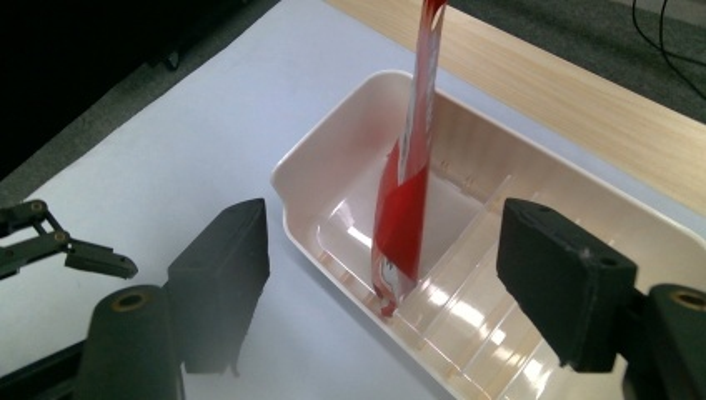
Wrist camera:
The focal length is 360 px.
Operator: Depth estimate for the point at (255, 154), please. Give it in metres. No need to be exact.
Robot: 0.37 m
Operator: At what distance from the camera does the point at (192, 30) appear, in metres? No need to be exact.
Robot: 1.41 m
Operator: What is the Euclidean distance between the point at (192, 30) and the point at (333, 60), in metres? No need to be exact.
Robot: 1.28 m
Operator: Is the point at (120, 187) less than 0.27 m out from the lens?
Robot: No
